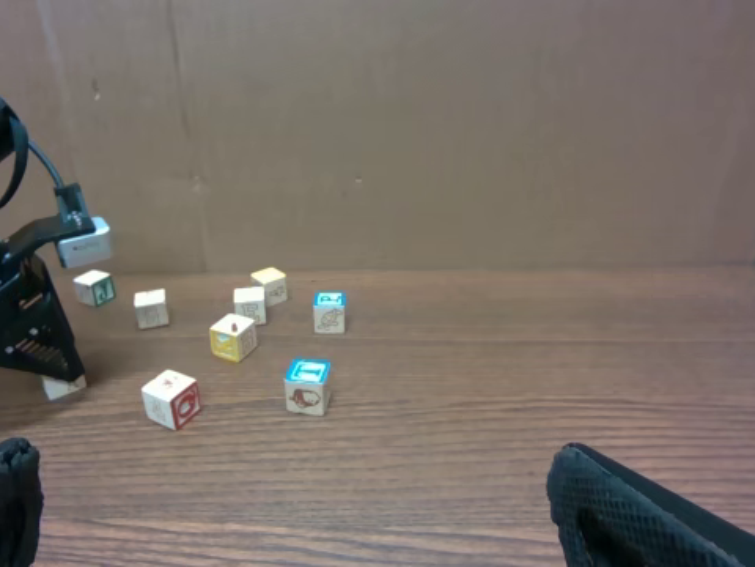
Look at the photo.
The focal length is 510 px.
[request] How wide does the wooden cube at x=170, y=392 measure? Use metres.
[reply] About 0.044m across.
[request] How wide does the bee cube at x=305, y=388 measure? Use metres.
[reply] About 0.033m across.
